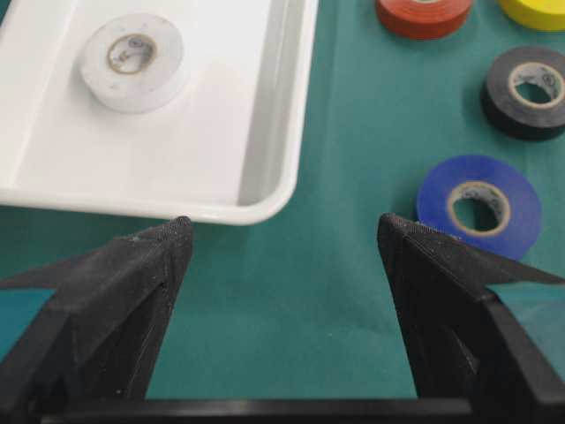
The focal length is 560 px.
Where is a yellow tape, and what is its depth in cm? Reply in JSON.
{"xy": [544, 15], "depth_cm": 40.1}
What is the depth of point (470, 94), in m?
0.395
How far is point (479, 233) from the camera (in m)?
0.332
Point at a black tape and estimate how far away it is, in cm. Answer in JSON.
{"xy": [523, 119], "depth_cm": 36.2}
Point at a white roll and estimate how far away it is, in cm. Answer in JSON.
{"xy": [134, 64], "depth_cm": 40.5}
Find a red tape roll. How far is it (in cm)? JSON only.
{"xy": [417, 19], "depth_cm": 40.2}
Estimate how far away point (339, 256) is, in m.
0.352
